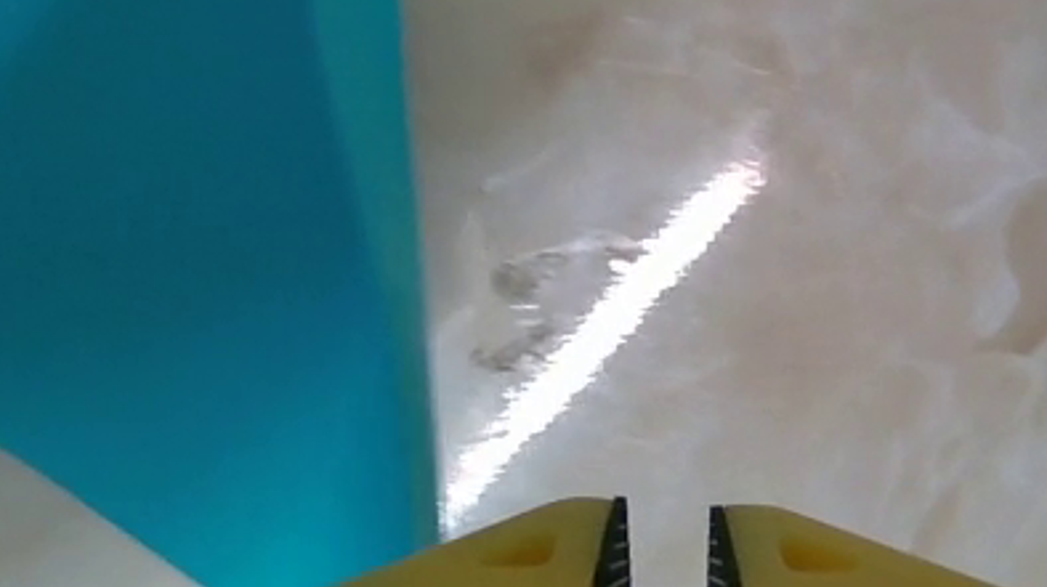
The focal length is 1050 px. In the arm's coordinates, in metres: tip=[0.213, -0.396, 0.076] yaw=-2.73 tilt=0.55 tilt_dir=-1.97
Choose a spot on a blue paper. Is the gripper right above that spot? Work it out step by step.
Blue paper: at (123, 187)
Spot straight below the gripper: (496, 378)
Gap right in the picture ≈ -0.046 m
Gap up in the picture ≈ 0.029 m
Picture right, in the arm's axes = (cos(yaw), sin(yaw)) = (cos(-2.73), sin(-2.73)) = (-0.916, -0.400)
Picture up, in the arm's axes = (-sin(yaw), cos(yaw)) = (0.400, -0.916)
Move = gap right · picture right + gap up · picture up = -0.046 · (-0.916, -0.400) + 0.029 · (0.400, -0.916) = (0.054, -0.008) m
New position = tip + move = (0.213, -0.396) + (0.054, -0.008) = (0.267, -0.404) m
Length of the move = √(0.054² + (-0.008)²) = 0.055 m
Lined up (within 0.02 m)? 0.055 ≥ 0.02, so no
